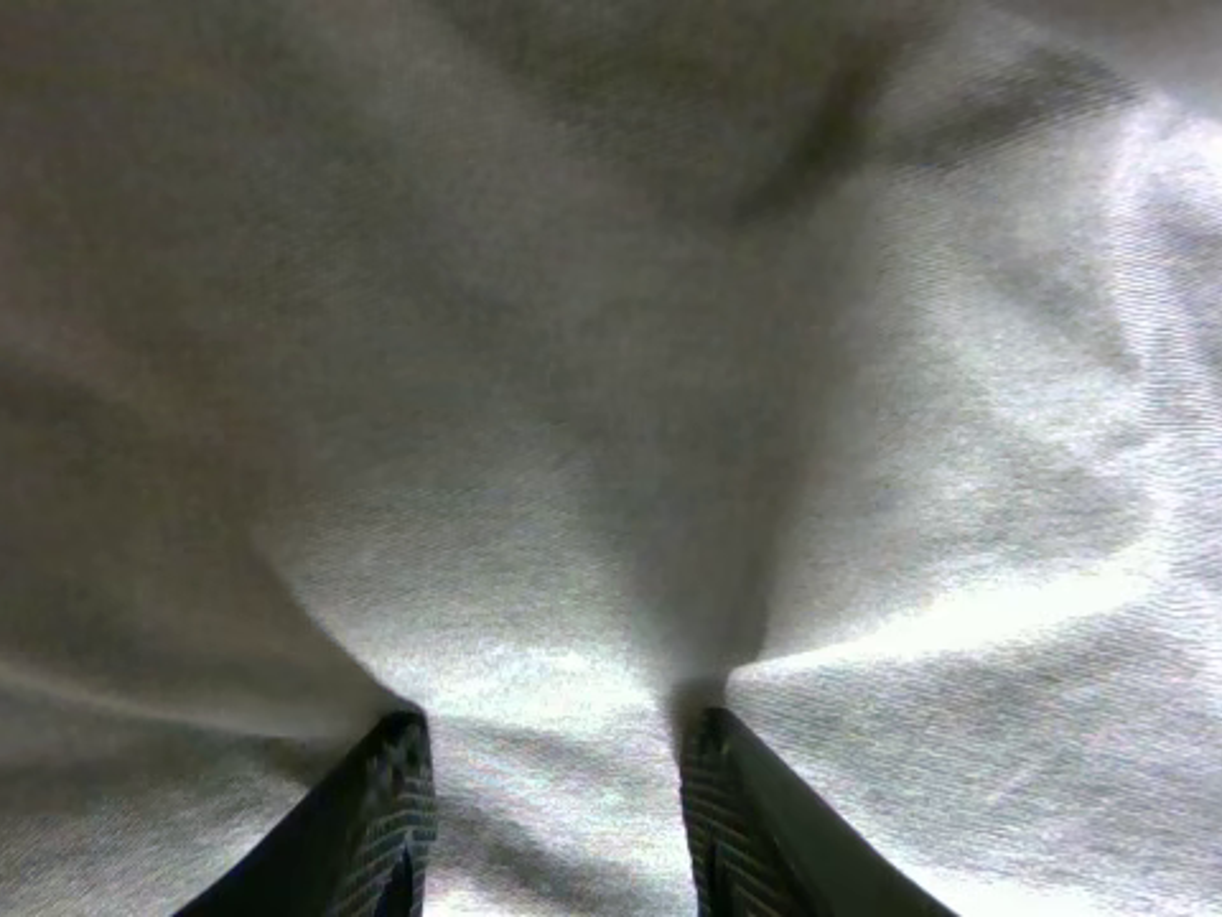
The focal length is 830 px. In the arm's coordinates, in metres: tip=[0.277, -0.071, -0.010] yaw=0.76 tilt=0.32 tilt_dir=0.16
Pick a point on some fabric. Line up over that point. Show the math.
Fabric: at (897, 398)
Going straight down, the gripper lands at: (538, 713)
Error right in the picture ≈ 0.038 m
Error up in the picture ≈ 0.038 m
Picture right, in the arm's axes = (cos(yaw), sin(yaw)) = (cos(0.76), sin(0.76)) = (0.725, 0.689)
Picture up, in the arm's axes = (-sin(yaw), cos(yaw)) = (-0.689, 0.725)
Move = error right * picture right + error up * picture up = 0.038 * (0.725, 0.689) + 0.038 * (-0.689, 0.725) = (0.001, 0.054) m
New position = tip + move = (0.277, -0.071) + (0.001, 0.054) = (0.278, -0.017) m
Distance to move = sqrt(0.001^2 + 0.054^2) = 0.054 m
Already lined up (within 0.02 m)? 0.054 >= 0.02, so no
